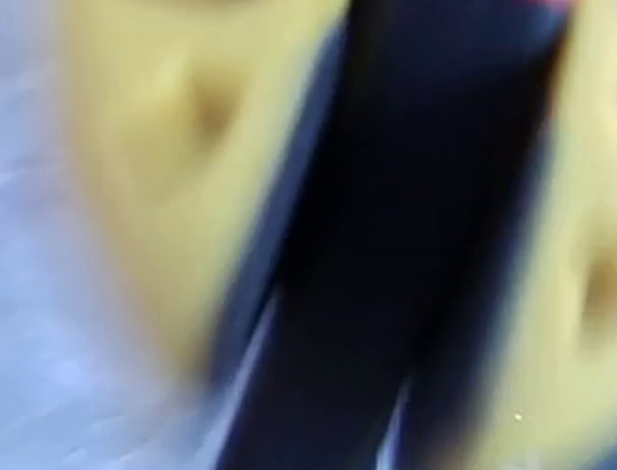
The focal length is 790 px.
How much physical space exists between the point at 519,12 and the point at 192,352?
3.2cm

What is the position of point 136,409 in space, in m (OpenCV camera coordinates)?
(-0.095, 0.100, 0.431)

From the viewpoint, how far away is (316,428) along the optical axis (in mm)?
65

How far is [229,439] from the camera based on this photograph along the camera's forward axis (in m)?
0.068

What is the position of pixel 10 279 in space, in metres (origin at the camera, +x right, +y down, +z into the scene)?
(-0.175, 0.027, 0.439)

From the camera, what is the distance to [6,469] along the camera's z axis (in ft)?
1.240

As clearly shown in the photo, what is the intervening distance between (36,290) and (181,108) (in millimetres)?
423

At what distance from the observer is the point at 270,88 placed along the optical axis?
0.049 meters

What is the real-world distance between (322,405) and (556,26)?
0.115 feet

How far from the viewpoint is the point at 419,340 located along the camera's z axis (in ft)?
0.202

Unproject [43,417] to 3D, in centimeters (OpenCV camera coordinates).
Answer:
(-14.1, 10.1, 40.4)

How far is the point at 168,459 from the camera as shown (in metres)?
0.425

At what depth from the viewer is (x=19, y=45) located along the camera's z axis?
54.2 centimetres

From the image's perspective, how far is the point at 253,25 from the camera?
0.163ft

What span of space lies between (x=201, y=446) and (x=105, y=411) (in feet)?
0.195

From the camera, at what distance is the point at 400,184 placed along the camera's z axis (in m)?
0.057

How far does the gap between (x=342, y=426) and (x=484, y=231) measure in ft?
0.067
